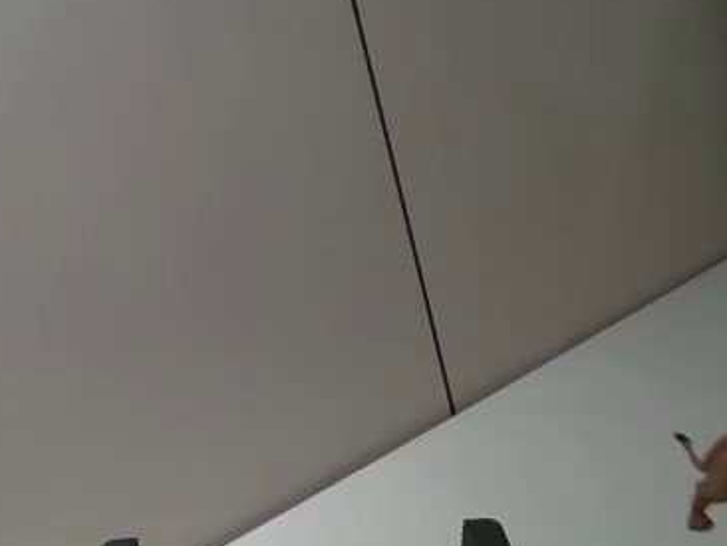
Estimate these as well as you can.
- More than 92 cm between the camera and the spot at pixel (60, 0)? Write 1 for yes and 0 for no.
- 0
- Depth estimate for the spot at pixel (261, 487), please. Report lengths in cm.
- About 59.4 cm from the camera.
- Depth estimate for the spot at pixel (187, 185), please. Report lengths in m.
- Somewhere near 0.530 m.
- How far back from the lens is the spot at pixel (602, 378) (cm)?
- I'd say 68.7 cm.
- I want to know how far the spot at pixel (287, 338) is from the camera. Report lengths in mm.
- Estimated at 590 mm.
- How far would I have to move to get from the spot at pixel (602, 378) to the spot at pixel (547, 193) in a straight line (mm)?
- About 166 mm, straight-line.
